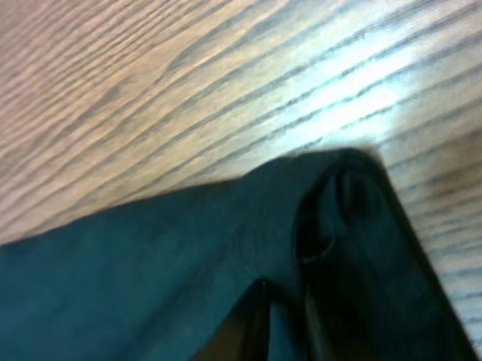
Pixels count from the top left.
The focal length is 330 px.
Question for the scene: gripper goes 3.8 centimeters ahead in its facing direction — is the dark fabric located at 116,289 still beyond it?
Yes.
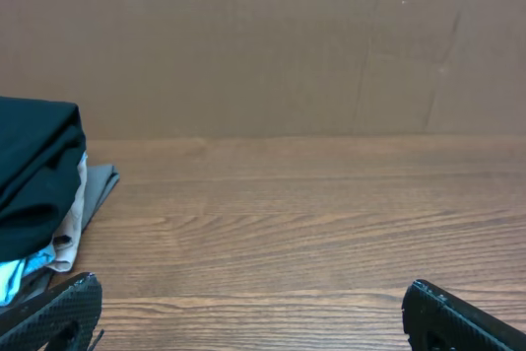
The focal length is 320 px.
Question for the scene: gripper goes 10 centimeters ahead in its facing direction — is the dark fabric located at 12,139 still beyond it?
Yes.
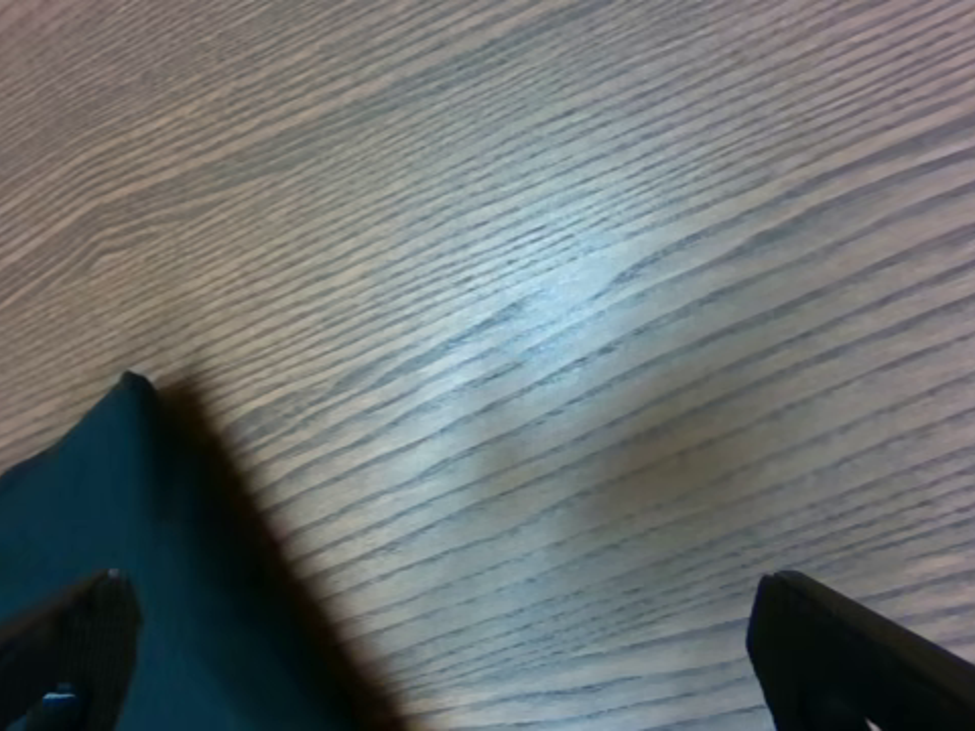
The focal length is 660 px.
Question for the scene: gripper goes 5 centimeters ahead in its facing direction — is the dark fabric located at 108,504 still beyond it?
Yes.
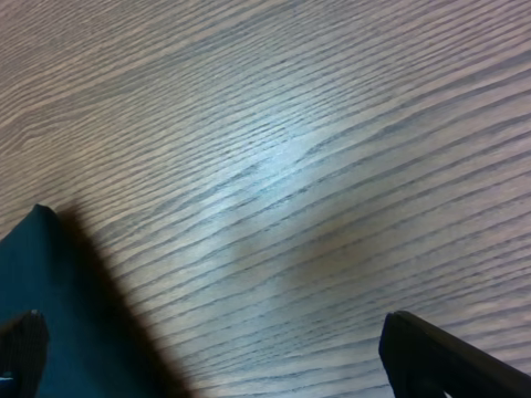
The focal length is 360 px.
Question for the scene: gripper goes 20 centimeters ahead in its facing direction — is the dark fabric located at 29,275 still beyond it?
No.
